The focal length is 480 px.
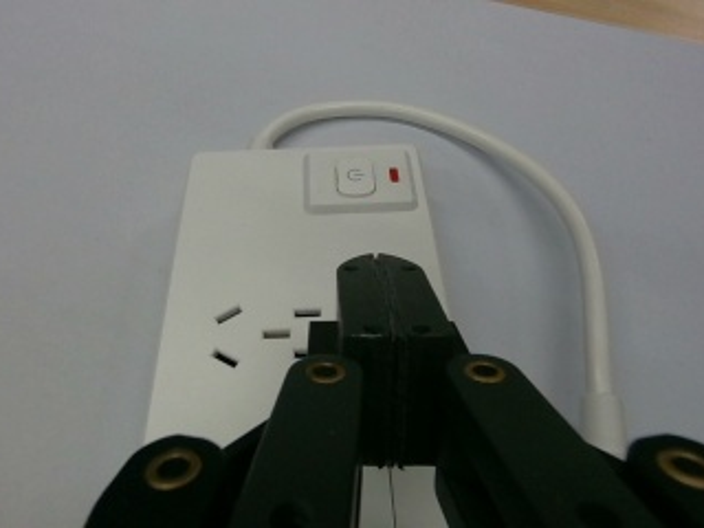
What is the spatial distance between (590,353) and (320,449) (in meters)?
0.119

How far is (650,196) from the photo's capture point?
0.677ft

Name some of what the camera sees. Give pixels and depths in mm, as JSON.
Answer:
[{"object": "small red indicator", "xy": [394, 174], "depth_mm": 172}, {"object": "socket", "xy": [249, 328], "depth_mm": 140}]

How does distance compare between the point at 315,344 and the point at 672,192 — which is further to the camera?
the point at 672,192

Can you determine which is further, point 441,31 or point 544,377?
point 441,31

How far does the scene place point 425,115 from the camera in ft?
0.731

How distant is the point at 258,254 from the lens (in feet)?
0.507

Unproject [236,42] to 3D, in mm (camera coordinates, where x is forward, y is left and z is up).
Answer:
(264, 65, 123)

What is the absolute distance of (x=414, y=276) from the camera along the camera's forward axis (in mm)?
100

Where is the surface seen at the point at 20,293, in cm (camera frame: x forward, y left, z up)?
(17.3, 12.3, -1.1)

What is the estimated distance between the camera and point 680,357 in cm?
16.6

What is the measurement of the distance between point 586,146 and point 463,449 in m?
0.198

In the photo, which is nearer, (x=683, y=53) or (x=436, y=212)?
(x=436, y=212)

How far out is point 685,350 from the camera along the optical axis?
0.167 m

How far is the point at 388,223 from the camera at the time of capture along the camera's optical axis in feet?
0.534

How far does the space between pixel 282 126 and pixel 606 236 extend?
144mm

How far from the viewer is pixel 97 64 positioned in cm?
25.1

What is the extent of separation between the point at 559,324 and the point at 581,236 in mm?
32
